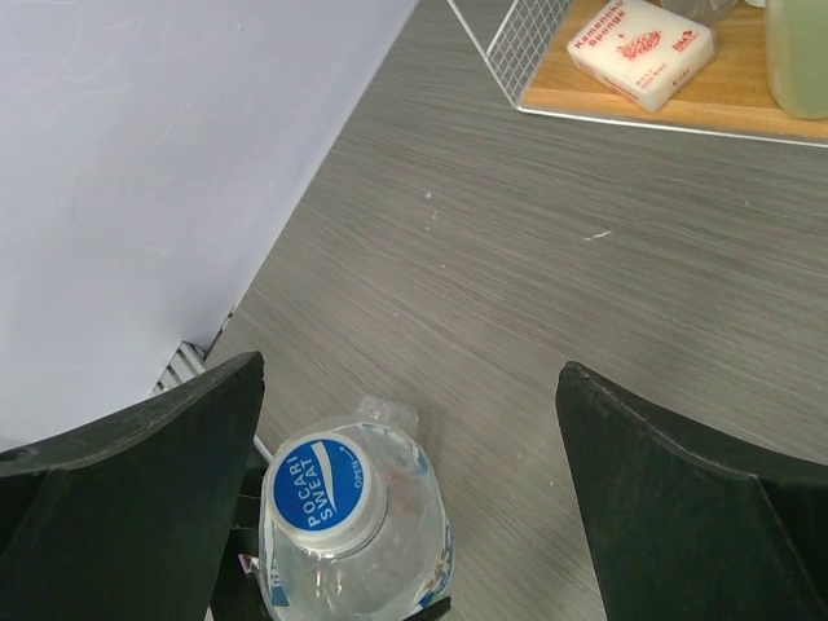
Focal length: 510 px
[request] Can I get the width of the cap?
(a) 0.015m
(b) 0.029m
(c) 0.008m
[reply] b
[request] Could you figure out which of the cap and the yellow bottle is farther away?
(a) the yellow bottle
(b) the cap
[reply] a
